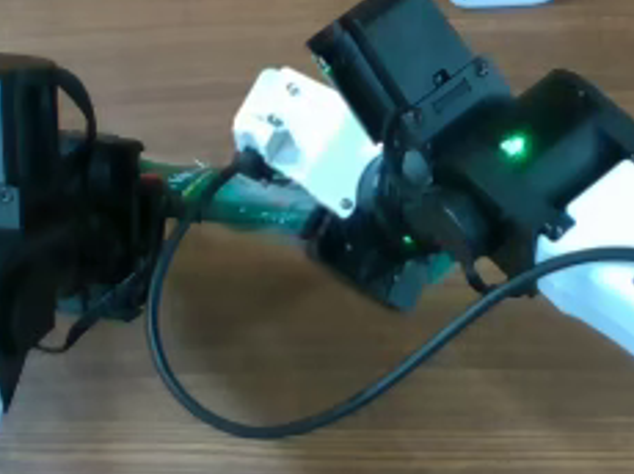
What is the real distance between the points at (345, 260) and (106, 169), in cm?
14.0
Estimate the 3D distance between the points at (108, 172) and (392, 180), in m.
0.164
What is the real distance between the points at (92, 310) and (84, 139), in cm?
9.6
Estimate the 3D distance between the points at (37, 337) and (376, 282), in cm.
18.9
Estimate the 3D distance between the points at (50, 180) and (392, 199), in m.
0.165
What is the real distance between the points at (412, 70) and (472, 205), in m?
0.078
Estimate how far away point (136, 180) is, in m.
0.678
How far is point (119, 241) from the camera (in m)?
0.681
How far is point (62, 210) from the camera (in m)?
0.638
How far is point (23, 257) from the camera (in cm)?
55.8
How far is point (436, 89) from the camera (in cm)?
55.5
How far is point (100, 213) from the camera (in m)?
0.665
